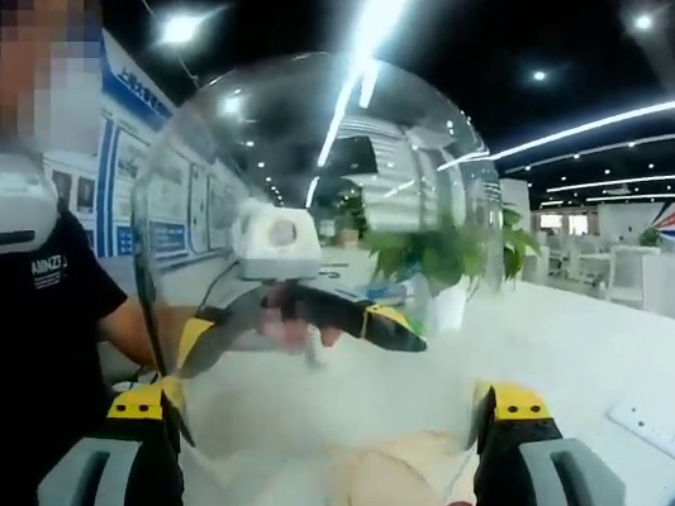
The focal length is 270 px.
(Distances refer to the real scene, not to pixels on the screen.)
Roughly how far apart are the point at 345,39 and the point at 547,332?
2632 mm

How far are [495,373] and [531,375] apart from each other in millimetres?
62

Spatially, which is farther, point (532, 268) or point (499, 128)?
point (532, 268)

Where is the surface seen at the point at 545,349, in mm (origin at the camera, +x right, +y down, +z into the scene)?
(390, 177, 364)

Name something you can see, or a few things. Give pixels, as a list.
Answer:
- clear glass dome cover (318, 149)
- potted green plant (438, 257)
- white power strip (674, 428)

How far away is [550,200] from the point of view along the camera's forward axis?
426.1 cm

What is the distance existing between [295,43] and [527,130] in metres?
3.197

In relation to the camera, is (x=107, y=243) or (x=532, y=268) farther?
(x=532, y=268)

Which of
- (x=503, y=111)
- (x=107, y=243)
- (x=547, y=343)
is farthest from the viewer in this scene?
(x=503, y=111)

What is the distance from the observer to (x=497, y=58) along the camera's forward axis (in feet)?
5.728

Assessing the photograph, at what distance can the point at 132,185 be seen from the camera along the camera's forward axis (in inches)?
64.06

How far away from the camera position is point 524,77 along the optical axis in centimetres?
184.2

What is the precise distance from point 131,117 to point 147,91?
1.304 ft

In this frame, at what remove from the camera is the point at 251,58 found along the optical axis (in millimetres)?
2135

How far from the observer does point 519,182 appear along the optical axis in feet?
14.731

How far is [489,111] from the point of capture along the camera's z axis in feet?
8.834

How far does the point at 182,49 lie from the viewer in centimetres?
176.4

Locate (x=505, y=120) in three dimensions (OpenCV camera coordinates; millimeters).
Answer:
(2269, -1780, 2752)
